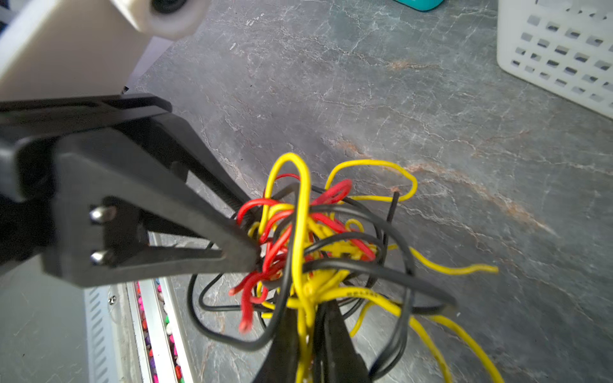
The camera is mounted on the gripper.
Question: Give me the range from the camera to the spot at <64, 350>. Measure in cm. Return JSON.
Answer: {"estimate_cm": 27.4}

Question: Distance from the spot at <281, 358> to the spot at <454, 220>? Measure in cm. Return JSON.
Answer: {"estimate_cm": 16.2}

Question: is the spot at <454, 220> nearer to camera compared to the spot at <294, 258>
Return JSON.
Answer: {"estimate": false}

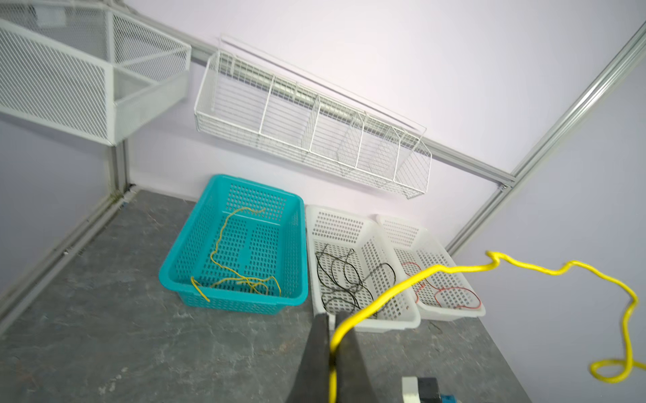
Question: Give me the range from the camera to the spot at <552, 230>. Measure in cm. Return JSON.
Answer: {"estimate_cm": 70.7}

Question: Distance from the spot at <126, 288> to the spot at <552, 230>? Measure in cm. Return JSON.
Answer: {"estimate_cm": 112.1}

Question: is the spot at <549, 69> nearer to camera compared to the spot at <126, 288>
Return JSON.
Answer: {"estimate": false}

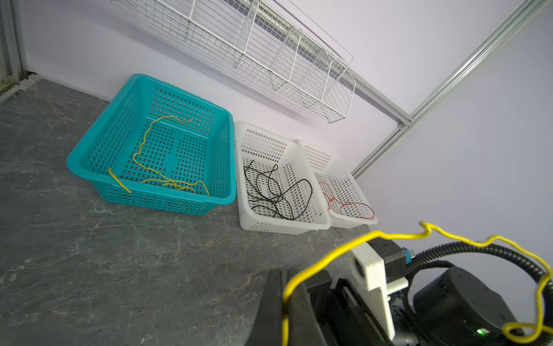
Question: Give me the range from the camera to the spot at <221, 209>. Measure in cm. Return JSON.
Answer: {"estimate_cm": 49.9}

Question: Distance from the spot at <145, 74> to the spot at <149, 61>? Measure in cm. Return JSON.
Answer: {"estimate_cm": 3.6}

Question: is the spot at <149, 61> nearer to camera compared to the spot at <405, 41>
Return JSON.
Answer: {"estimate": true}

